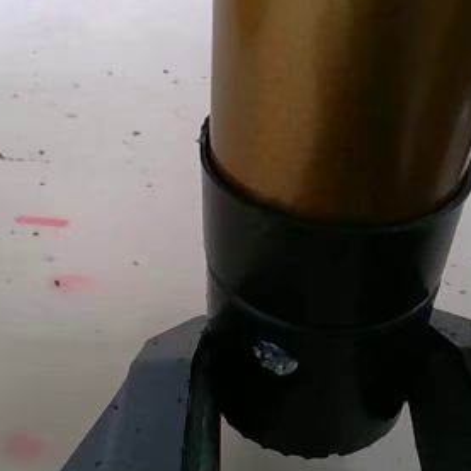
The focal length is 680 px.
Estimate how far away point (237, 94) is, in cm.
6.3
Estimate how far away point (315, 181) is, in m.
0.063
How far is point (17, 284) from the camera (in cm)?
12.9
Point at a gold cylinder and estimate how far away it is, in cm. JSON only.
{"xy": [337, 114], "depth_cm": 5.9}
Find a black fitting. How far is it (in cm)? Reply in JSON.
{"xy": [318, 305], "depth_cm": 7.1}
